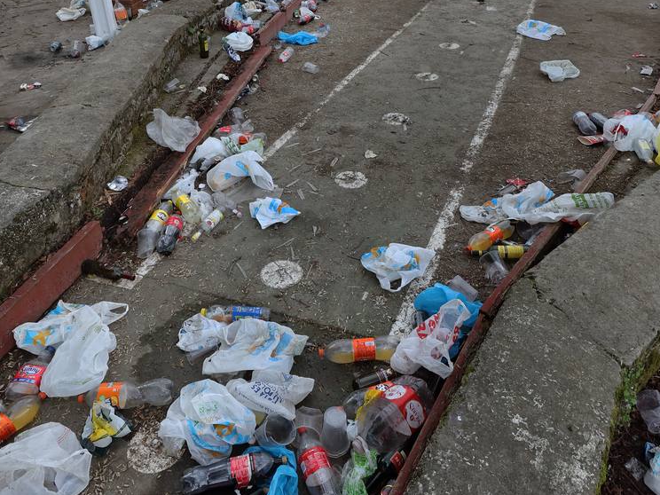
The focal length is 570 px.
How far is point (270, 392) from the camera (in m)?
2.33
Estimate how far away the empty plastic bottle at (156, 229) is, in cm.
333.4
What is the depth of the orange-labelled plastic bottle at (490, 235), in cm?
319.9
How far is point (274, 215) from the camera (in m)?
3.46
